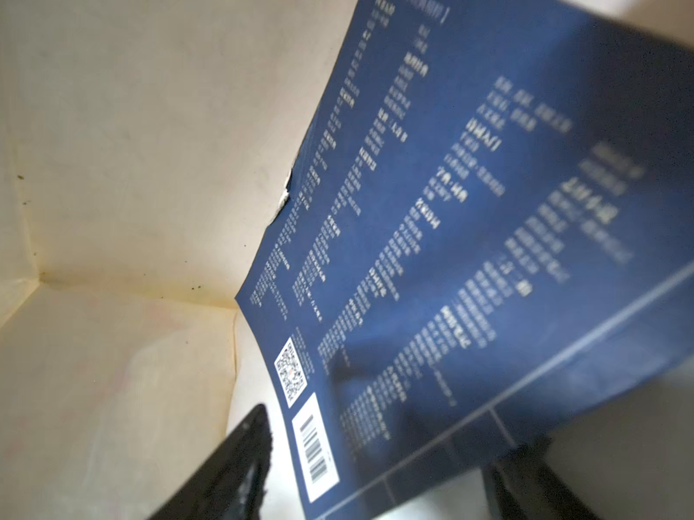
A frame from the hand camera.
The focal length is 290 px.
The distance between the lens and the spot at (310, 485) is 0.13 meters.
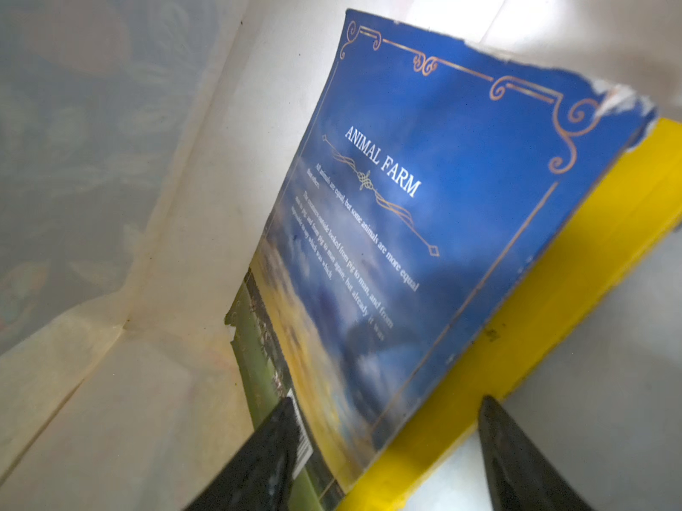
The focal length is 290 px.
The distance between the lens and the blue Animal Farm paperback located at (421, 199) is 0.09 meters.
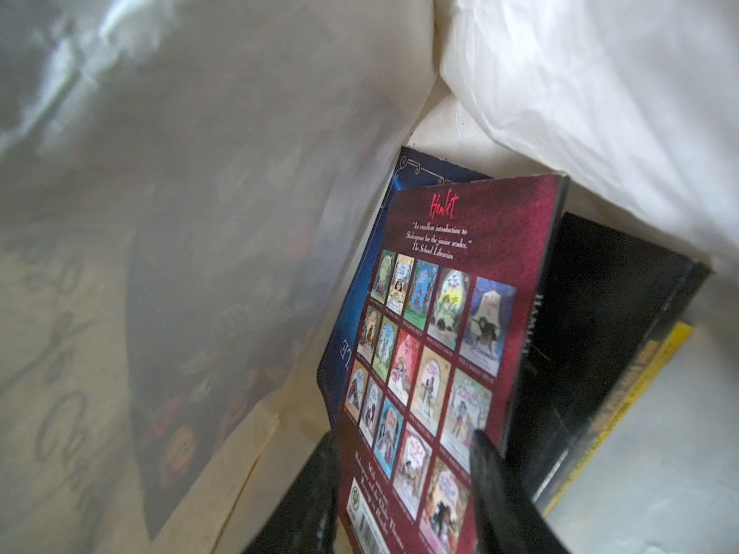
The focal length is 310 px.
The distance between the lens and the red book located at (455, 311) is 0.14 meters.
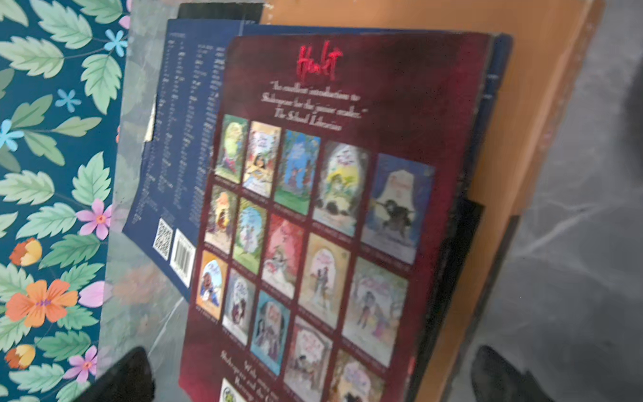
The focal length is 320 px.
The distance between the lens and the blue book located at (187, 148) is 0.23 meters.
